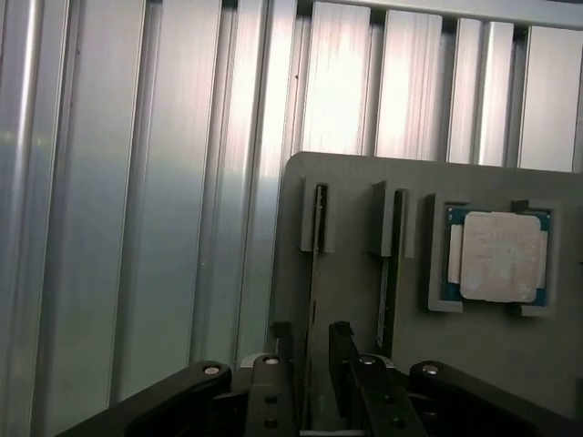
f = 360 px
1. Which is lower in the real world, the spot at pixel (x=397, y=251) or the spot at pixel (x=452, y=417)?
spot at pixel (x=397, y=251)
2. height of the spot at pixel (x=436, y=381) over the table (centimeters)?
9.3
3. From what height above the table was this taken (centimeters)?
18.8
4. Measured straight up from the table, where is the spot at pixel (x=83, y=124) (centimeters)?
0.0
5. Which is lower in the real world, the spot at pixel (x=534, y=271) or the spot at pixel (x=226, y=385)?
spot at pixel (x=534, y=271)
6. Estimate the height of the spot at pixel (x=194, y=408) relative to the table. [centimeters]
9.6
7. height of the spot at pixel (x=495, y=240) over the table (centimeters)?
2.0
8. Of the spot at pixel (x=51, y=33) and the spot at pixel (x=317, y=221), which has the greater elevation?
spot at pixel (x=317, y=221)
